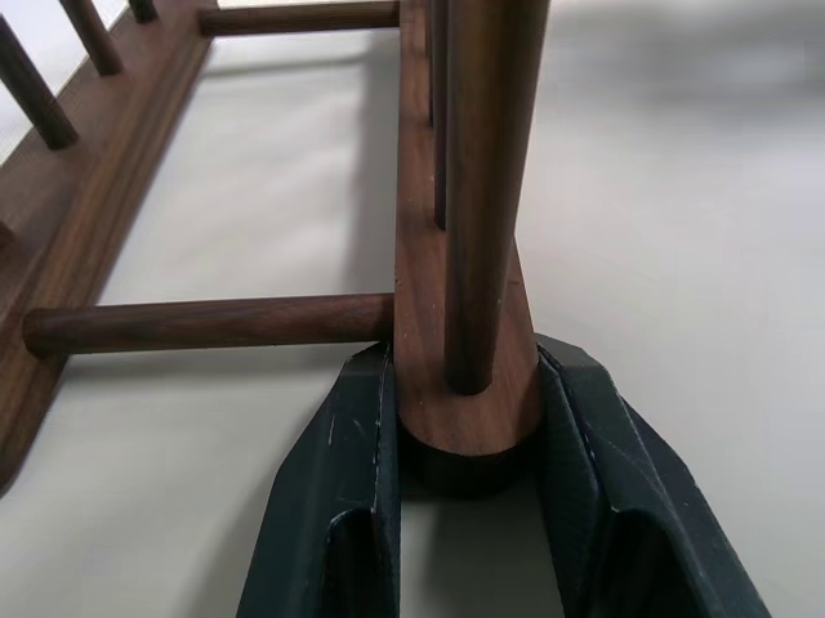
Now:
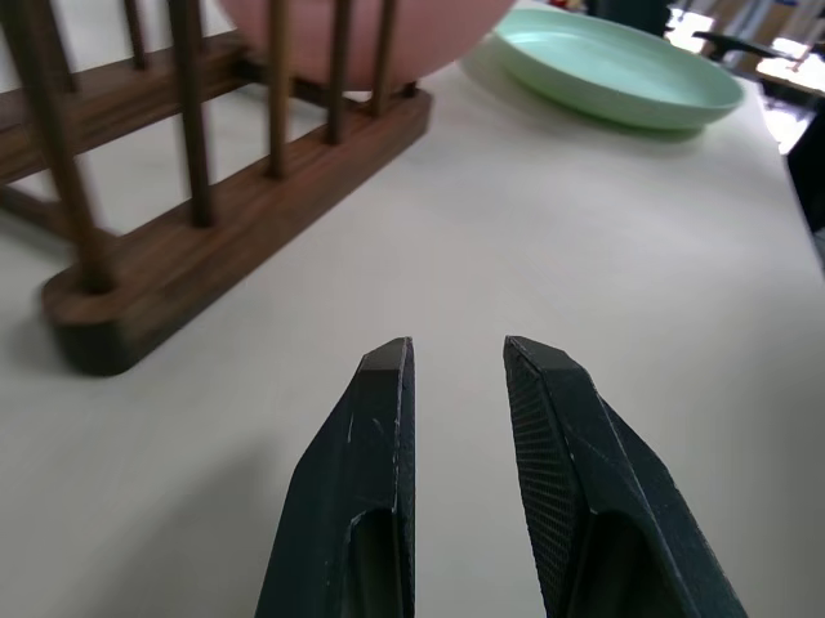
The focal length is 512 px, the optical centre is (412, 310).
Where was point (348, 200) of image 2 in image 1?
[532, 126]
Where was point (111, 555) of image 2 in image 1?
out of view
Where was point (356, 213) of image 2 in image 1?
[553, 141]
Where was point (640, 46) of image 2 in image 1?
out of view
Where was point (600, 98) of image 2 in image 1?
out of view
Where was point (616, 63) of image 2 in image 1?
out of view
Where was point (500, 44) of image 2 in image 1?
out of view
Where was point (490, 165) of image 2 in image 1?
[677, 26]
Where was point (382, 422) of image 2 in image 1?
on the gripper
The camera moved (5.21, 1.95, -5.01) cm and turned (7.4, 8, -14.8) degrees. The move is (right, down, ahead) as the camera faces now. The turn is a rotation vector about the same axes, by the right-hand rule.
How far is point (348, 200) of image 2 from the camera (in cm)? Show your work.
Match in image 1: (532, 126)
Lens distortion: small
Corrected for the turn = (532, 126) rotated by (-7.4, -8, 14.8) degrees = (488, 226)
Parallax in x = 488 - 348 = 140 px
Pixels from centre = 488 - 412 = 76 px
Depth = (focal length * move right - pixels from centre * move ahead) / parallax = (512 * 5.21 - 76 * (-5.01)) / 140 = (2667.52 - (-380.76)) / 140 = 3048.28 / 140 = 21.8 cm
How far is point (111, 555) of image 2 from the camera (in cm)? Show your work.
Match in image 1: out of view, so can't triangulate
Depth by eye ≈ 10.2 cm
